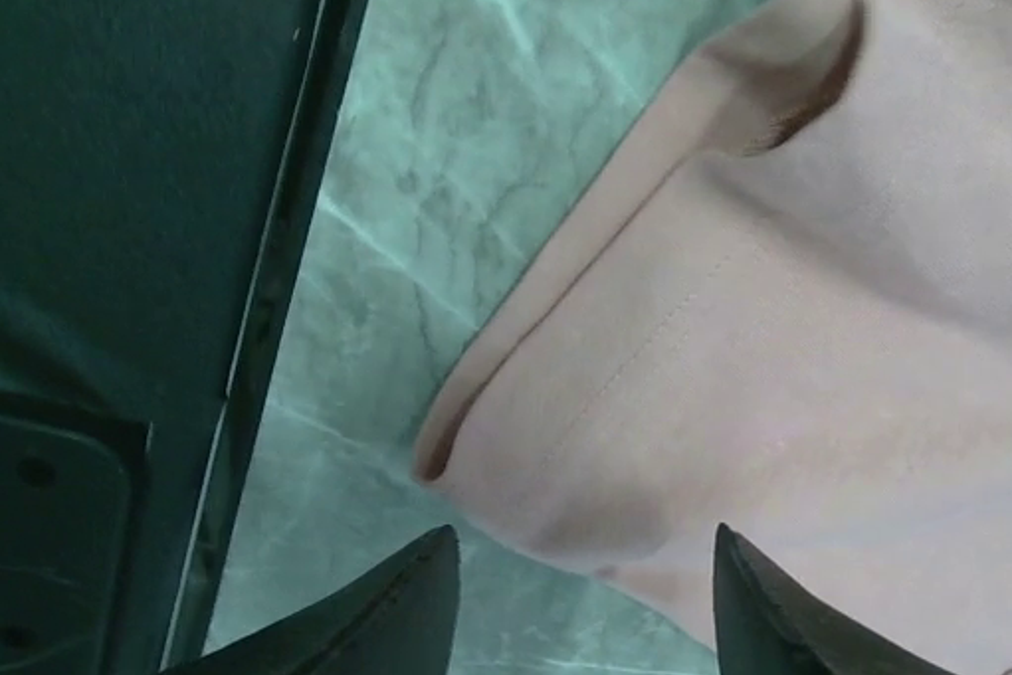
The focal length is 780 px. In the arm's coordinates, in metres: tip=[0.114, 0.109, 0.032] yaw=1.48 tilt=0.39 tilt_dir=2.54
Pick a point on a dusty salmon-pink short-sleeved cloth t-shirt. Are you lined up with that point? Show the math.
Dusty salmon-pink short-sleeved cloth t-shirt: at (900, 333)
Spot straight below the gripper: (562, 470)
Offset right in the picture ≈ 0.076 m
Offset up in the picture ≈ 0.026 m
Picture right, in the arm's axes = (cos(yaw), sin(yaw)) = (cos(1.48), sin(1.48)) = (0.091, 0.996)
Picture up, in the arm's axes = (-sin(yaw), cos(yaw)) = (-0.996, 0.091)
Move = offset right * picture right + offset up * picture up = 0.076 * (0.091, 0.996) + 0.026 * (-0.996, 0.091) = (-0.019, 0.078) m
New position = tip + move = (0.114, 0.109) + (-0.019, 0.078) = (0.095, 0.187) m
Length of the move = sqrt((-0.019)^2 + 0.078^2) = 0.080 m
Lined up (within 0.02 m)? 0.080 >= 0.02, so no
